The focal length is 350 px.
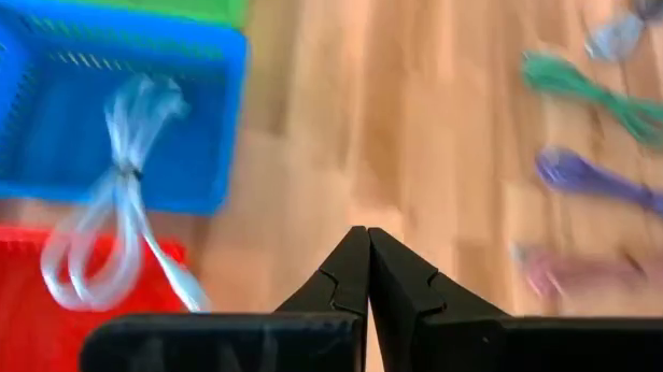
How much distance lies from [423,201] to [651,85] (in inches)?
10.47

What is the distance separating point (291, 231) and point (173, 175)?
0.09 m

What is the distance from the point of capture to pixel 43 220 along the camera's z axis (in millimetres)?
218

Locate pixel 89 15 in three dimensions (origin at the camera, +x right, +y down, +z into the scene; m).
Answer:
(-0.144, -0.102, 0.210)

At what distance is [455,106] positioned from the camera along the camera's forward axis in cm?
28.5

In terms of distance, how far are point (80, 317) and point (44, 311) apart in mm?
20

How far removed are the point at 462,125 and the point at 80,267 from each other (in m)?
0.28

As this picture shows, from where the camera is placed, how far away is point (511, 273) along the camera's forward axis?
0.26 metres

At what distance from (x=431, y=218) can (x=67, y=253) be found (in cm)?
23.7

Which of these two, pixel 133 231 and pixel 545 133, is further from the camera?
pixel 545 133

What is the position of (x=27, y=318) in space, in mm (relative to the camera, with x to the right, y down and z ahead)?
(-175, 77, 201)

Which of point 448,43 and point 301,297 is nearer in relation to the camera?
point 301,297

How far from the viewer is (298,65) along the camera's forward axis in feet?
0.90

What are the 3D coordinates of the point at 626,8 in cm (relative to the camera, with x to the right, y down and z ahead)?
(29.8, -17.9, 34.4)

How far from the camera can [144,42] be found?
0.749ft

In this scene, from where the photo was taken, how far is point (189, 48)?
229 millimetres

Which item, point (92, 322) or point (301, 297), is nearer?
point (301, 297)

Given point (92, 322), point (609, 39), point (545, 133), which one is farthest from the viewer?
point (609, 39)

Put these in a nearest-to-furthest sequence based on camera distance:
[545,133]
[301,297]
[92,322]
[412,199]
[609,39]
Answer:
[301,297]
[92,322]
[412,199]
[545,133]
[609,39]

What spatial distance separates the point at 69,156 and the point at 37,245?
0.190ft

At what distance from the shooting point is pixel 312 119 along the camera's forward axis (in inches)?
10.36

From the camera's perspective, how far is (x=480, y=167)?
27.4cm

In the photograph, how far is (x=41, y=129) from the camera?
0.23 metres
